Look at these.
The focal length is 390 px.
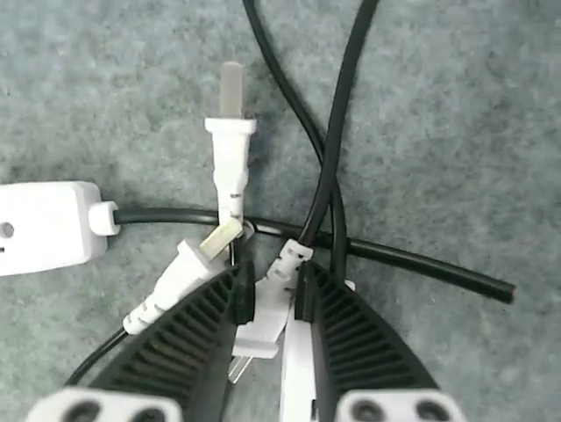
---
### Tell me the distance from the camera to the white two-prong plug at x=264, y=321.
Estimated at 131 millimeters.

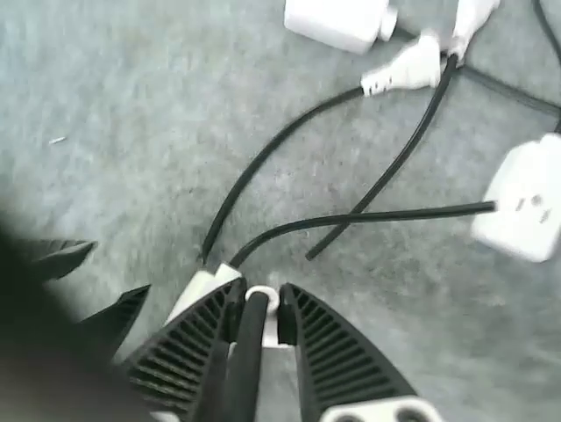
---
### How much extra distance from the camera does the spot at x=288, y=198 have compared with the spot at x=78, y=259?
I'd say 50 millimeters.

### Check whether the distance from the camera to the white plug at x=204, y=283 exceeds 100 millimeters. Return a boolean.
True

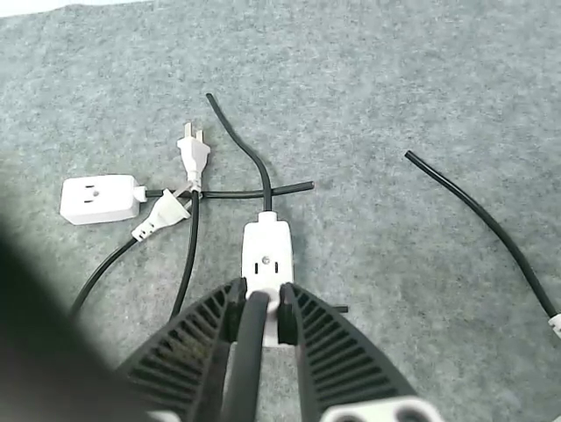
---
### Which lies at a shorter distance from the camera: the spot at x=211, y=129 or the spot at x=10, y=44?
That's the spot at x=211, y=129.

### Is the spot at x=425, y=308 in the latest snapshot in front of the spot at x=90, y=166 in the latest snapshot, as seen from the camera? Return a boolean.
True

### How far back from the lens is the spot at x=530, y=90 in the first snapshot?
Somewhere near 128 millimeters.

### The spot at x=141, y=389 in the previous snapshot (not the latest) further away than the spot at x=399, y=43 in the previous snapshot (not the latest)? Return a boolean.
False

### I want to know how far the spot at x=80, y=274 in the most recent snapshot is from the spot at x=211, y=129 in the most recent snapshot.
Just about 140 millimeters.

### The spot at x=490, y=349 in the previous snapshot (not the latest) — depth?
About 188 millimeters from the camera.

